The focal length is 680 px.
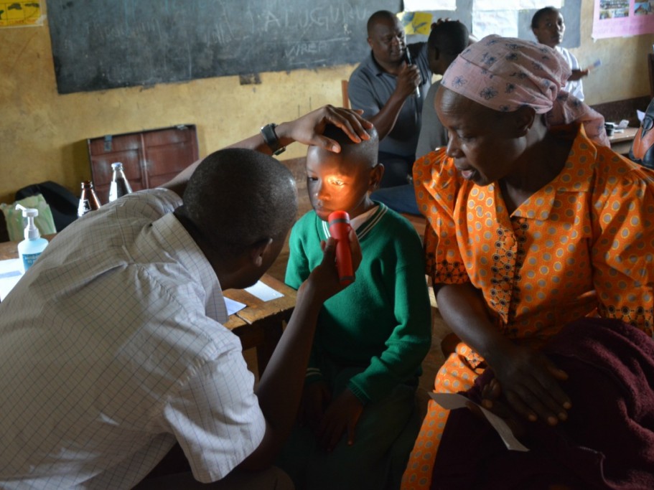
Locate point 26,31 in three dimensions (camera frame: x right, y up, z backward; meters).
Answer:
(-2.05, 1.46, -4.65)

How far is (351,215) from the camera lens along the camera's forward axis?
6.86 feet

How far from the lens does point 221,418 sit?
128 centimetres

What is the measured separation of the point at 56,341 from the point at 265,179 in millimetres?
517

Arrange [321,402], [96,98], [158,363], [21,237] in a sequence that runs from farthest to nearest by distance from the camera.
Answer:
[96,98] > [21,237] > [321,402] > [158,363]

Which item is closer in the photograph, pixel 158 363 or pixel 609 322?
pixel 158 363

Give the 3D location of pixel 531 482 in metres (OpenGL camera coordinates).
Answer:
(0.43, -0.49, -1.43)

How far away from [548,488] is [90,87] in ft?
14.8

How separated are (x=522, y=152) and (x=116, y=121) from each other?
4.17 m

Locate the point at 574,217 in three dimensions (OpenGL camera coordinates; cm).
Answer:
(60, 7, -166)

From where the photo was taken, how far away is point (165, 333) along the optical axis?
1223 millimetres

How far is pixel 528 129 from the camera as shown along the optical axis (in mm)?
1625

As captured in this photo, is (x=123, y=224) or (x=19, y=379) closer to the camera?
(x=19, y=379)

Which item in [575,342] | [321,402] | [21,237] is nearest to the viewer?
[575,342]

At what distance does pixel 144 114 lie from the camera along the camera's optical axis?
5.31 meters

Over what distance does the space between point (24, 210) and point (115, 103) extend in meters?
2.75

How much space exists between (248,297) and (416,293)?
0.54 metres

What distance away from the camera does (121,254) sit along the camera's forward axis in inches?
54.0

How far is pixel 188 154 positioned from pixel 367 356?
153 inches

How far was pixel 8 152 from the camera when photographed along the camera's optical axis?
15.7ft

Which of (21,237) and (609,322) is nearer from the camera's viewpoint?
(609,322)

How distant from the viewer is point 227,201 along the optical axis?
4.58 ft

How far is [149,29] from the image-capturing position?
16.8 ft
